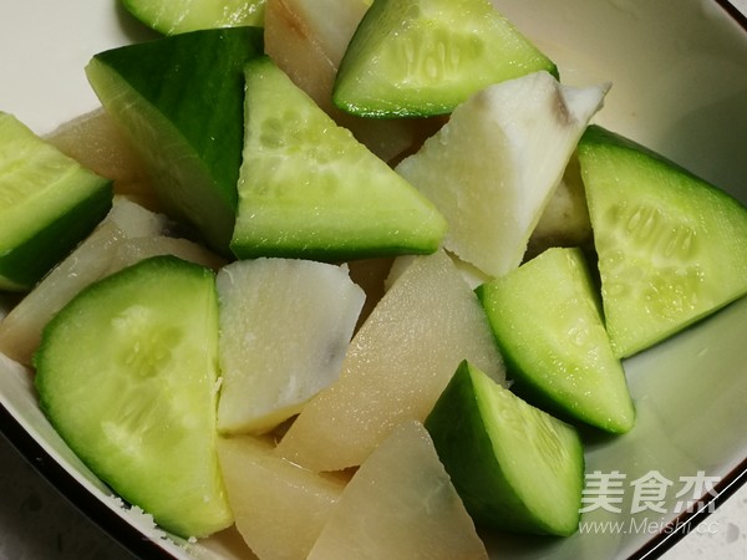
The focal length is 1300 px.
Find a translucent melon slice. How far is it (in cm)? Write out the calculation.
Position in the image: (501, 164)
Edge pixels: (446, 247), (555, 80)
Size in pixels = sqrt((555 - 446)^2 + (247 - 80)^2) = 199 px
Actual size: about 3.4 cm
Depth = focal length * actual size / size in pixels = 1300 * 3.4 / 199 = 22.2 cm
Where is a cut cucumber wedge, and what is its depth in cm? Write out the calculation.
Position in the image: (142, 388)
Edge pixels: (117, 274), (174, 533)
Size in pixels = sqrt((174 - 117)^2 + (533 - 274)^2) = 265 px
Actual size: about 4.0 cm
Depth = focal length * actual size / size in pixels = 1300 * 4.0 / 265 = 19.6 cm
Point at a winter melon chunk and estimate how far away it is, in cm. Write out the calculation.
Position in the image: (395, 366)
Edge pixels: (305, 466), (467, 284)
Size in pixels = sqrt((467 - 305)^2 + (466 - 284)^2) = 244 px
Actual size: about 3.9 cm
Depth = focal length * actual size / size in pixels = 1300 * 3.9 / 244 = 20.8 cm
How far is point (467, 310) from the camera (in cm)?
21.3
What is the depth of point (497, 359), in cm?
21.4
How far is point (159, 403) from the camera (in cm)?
19.6
